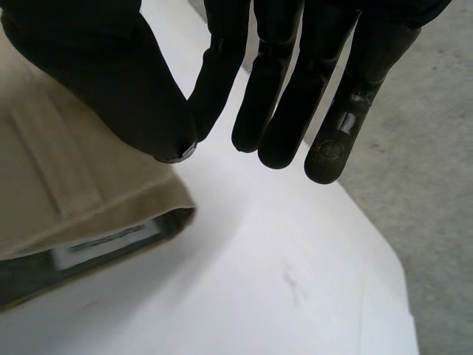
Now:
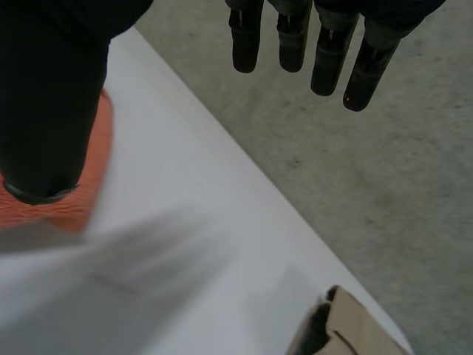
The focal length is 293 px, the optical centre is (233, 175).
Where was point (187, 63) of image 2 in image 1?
out of view
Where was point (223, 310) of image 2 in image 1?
[215, 221]
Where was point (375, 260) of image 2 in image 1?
[377, 185]
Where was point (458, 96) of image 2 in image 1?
out of view
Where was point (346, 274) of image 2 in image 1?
[345, 197]
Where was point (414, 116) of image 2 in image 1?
[442, 22]
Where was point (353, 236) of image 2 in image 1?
[357, 160]
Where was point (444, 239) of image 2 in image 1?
[452, 163]
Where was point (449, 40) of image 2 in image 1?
out of view
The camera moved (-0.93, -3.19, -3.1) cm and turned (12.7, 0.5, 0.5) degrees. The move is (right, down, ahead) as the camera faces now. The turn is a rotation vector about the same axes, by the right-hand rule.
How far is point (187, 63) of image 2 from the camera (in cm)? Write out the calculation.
Match in image 1: out of view, so can't triangulate
Estimated depth ≈ 75.6 cm
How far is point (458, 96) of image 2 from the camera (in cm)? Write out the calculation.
Match in image 1: out of view, so can't triangulate
Estimated depth ≈ 53.1 cm
